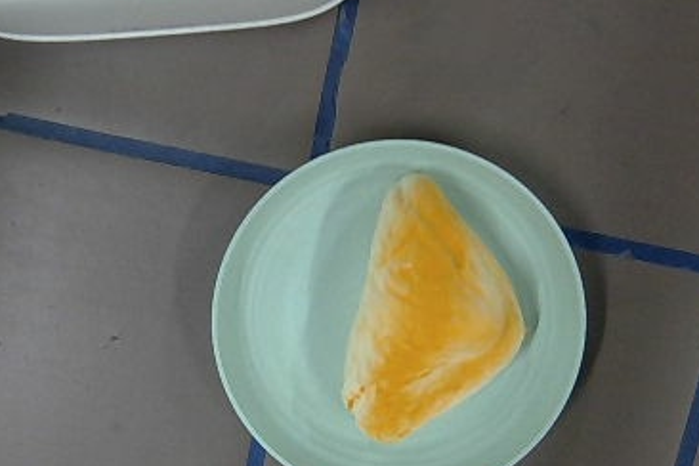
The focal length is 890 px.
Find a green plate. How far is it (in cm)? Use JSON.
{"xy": [291, 277], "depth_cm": 48.9}
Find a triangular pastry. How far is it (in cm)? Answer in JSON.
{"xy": [440, 329], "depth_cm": 44.7}
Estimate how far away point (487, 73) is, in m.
0.478
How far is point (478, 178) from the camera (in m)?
0.468
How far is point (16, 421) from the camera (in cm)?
51.5
